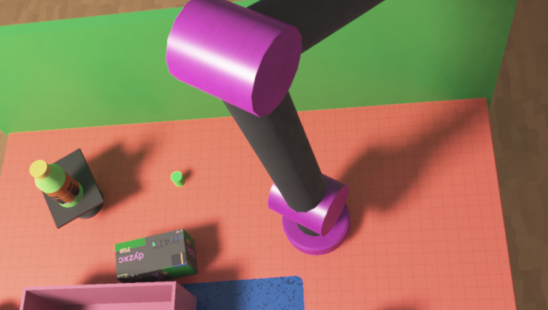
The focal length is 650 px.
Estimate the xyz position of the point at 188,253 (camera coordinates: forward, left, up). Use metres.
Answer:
(1.115, 0.146, -0.168)

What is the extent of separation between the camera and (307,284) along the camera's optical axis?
1.109 meters

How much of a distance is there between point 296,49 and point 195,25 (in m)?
0.098

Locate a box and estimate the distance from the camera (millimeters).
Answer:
[156,258], 1102 millimeters

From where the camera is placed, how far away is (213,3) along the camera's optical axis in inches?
23.88

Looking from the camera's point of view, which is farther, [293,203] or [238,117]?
[293,203]

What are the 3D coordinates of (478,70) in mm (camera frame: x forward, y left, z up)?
(1114, -347, 144)

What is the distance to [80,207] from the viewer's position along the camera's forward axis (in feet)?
3.775

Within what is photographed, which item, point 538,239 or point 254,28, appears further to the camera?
point 538,239

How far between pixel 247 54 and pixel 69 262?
0.778 metres

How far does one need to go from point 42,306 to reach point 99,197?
206 millimetres

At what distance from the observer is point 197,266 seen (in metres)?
1.155

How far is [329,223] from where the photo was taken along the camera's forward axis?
3.354 ft

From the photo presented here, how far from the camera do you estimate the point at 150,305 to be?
1138 mm

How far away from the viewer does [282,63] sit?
60.8 centimetres

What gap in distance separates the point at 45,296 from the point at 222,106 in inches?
18.14

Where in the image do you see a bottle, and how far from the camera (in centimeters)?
(57, 183), 108.1 centimeters

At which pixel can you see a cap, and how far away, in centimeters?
(178,178), 120.8 centimeters

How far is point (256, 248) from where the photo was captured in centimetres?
115.2
